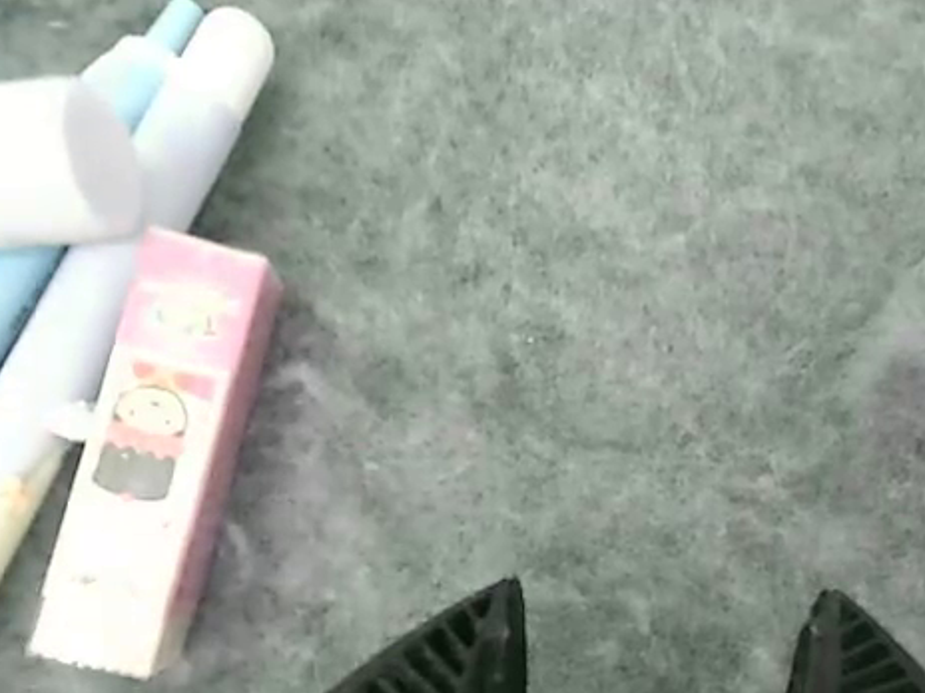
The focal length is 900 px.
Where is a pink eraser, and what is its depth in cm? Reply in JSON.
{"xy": [132, 554], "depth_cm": 11.8}
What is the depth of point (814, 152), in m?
0.155
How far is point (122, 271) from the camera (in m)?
0.127
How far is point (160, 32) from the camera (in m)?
0.136
